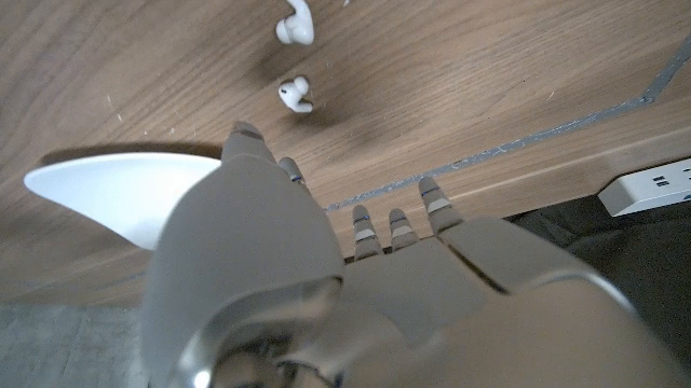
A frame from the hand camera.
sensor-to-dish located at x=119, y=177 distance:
23.3 centimeters
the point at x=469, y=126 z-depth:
25.1 centimeters
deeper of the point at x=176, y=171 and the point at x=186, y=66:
the point at x=176, y=171
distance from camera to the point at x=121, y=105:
18.5 centimeters
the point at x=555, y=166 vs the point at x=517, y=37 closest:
the point at x=517, y=37
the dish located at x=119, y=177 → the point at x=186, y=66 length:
14.3 centimeters
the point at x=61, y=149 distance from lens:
21.4 centimeters
